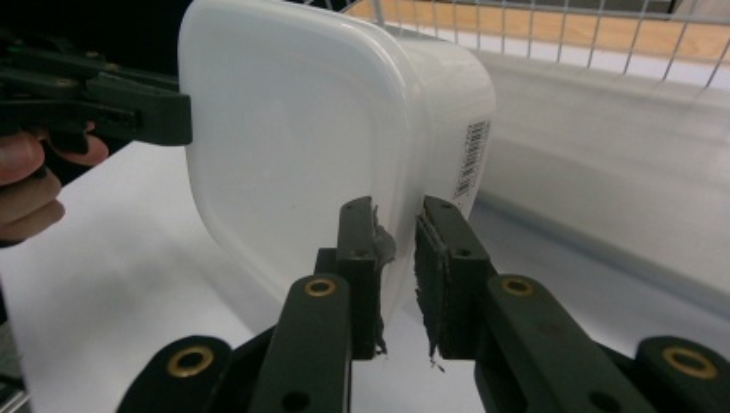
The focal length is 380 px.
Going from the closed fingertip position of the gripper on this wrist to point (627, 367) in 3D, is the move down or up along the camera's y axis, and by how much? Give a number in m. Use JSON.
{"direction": "down", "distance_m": 0.019}

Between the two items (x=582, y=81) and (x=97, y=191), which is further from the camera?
(x=97, y=191)

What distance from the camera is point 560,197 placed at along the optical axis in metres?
0.24

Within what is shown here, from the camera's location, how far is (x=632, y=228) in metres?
0.21

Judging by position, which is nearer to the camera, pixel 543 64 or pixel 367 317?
pixel 367 317

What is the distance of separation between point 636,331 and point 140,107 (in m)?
0.26

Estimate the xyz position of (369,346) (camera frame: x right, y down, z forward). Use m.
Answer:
(0.001, 0.028, 0.074)

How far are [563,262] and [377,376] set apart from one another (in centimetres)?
12.8

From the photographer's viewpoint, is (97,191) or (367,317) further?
(97,191)

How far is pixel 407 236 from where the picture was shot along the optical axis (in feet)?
0.35

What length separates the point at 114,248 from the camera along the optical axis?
13.28 inches

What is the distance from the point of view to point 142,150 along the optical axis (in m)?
0.44

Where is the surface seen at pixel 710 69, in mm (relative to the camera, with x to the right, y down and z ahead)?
(260, -103, 280)

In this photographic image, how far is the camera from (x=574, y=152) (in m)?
0.26

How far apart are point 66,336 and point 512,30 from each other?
48.5 cm

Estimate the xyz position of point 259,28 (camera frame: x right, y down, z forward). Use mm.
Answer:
(-35, -59, 124)

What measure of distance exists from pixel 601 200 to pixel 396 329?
5.87 inches

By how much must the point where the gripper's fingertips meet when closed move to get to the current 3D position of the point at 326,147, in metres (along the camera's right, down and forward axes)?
(-0.021, -0.026, 0.011)

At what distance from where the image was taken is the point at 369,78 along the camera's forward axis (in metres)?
0.09

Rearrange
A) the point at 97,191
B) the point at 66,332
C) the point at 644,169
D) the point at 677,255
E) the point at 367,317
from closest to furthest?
the point at 367,317
the point at 677,255
the point at 644,169
the point at 66,332
the point at 97,191

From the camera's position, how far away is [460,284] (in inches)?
2.94

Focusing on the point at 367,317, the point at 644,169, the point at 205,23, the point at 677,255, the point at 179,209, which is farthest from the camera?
the point at 179,209

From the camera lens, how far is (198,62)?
0.528 feet

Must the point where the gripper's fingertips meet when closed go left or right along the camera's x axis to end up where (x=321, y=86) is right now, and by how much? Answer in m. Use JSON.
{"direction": "left", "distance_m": 0.022}

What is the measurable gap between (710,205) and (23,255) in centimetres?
55.4

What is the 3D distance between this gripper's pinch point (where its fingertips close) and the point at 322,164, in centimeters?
3.5

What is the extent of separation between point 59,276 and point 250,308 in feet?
0.68
